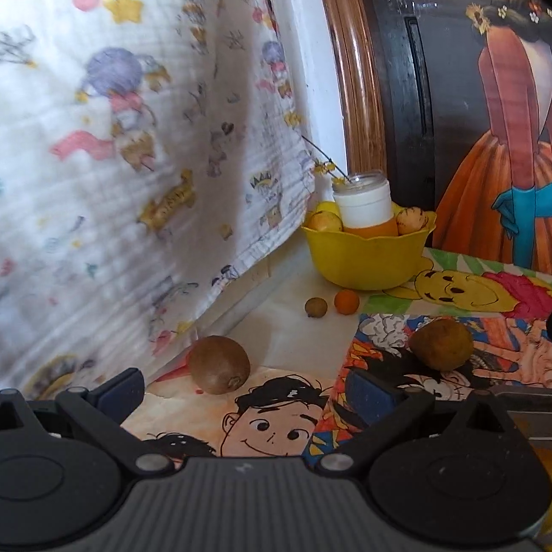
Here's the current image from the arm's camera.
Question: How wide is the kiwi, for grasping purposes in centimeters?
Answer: 5.8 cm

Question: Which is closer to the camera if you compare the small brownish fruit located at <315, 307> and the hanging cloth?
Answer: The hanging cloth

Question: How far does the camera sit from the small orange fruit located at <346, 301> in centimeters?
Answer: 39.0 cm

